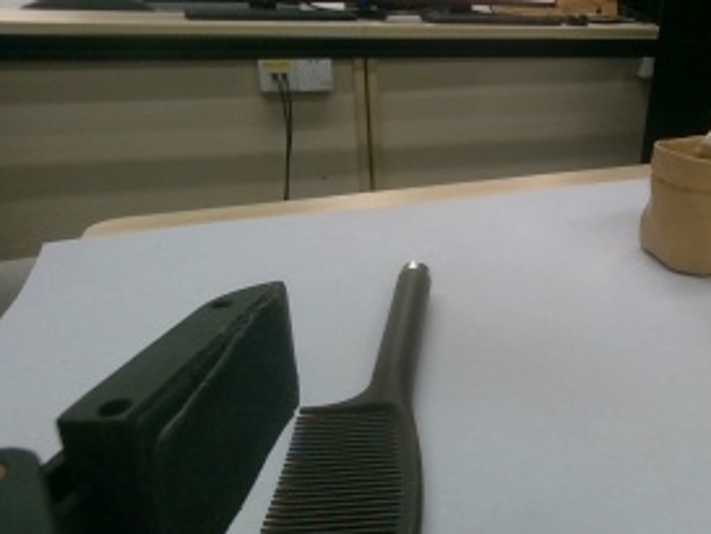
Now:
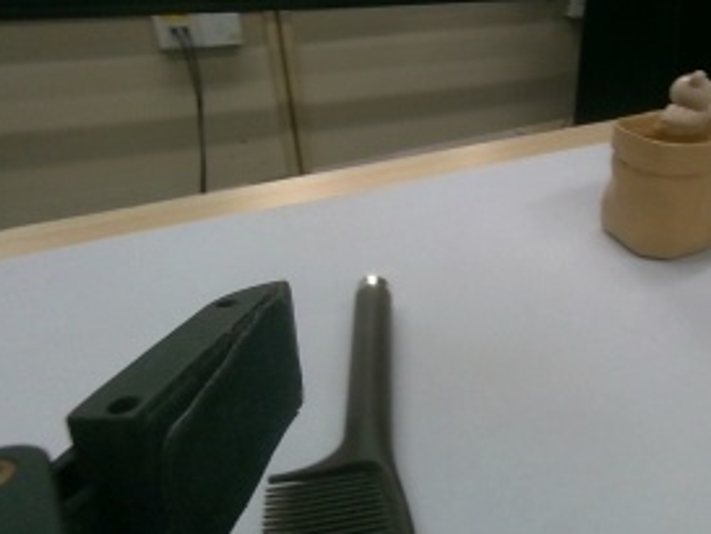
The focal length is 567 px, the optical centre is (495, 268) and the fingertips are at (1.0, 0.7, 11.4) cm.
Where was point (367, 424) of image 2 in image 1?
[393, 377]
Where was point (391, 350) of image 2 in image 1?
[424, 324]
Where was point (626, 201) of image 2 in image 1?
[662, 217]
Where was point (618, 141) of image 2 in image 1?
[657, 161]
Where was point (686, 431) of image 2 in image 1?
[696, 419]
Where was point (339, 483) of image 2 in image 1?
[362, 420]
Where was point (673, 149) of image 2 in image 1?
[707, 166]
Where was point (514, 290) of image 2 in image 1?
[547, 291]
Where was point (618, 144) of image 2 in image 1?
[657, 163]
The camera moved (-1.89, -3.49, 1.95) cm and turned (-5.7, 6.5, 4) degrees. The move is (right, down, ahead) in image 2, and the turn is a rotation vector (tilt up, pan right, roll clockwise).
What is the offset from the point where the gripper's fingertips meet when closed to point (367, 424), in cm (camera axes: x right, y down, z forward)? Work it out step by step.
Same point in image 1: (393, 377)
Lens distortion: small
Without the rotation = (393, 377) rotated by (5.7, -6.5, -4) degrees = (333, 331)
Parallax in y = 331 - 424 = -93 px
Pixels from centre = 331 - 268 = 63 px
Depth = (focal length · move down - pixels from centre · move ahead) / parallax = (567 · (-3.49) - 63 · 1.95) / (-93) = (-1978.83 - 122.85) / (-93) = -2101.68 / (-93) = 22.6 cm
Right of the camera = (x - centre x) · depth / focal length = (367 - 495) · 22.6 / 567 = -5.1 cm
Down from the camera = (y - centre y) · depth / focal length = (424 - 268) · 22.6 / 567 = 6.2 cm
Offset = (right, down, depth) - fingertips = (-5.1, 6.2, 22.6) - (1.0, 0.7, 11.4) = (-6.1, 5.5, 11.2) cm
Between the fingers? no
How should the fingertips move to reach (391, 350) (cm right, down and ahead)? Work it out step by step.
Same point in image 1: (424, 324)
Lens distortion: small
Without the rotation = (424, 324) rotated by (5.7, -6.5, -4) degrees = (360, 275)
Parallax in y = 275 - 350 = -75 px
Pixels from centre = 275 - 268 = 7 px
Depth = (focal length · move down - pixels from centre · move ahead) / parallax = (567 · (-3.49) - 7 · 1.95) / (-75) = (-1978.83 - 13.65) / (-75) = -1992.48 / (-75) = 26.6 cm
Right of the camera = (x - centre x) · depth / focal length = (391 - 495) · 26.6 / 567 = -4.9 cm
Down from the camera = (y - centre y) · depth / focal length = (350 - 268) · 26.6 / 567 = 3.8 cm
Offset = (right, down, depth) - fingertips = (-4.9, 3.8, 26.6) - (1.0, 0.7, 11.4) = (-5.9, 3.1, 15.2) cm
Between the fingers? no
